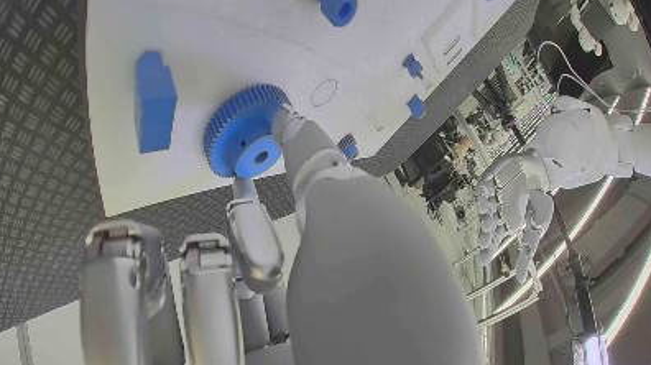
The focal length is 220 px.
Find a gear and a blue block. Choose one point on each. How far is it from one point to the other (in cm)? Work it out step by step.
Gear: at (245, 133), depth ~ 12.3 cm
Blue block: at (156, 101), depth ~ 6.1 cm
Offset in the image plane ~ 1.6 cm
Depth offset = 12.3 - 6.1 = 6.2 cm
Straight-line distance = sqrt(offset in the image plane**2 + depth offset**2) = sqrt(1.6**2 + 6.2**2) = 6.4 cm
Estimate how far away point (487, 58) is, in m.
0.347
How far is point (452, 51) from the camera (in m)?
0.211
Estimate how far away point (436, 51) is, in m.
0.191
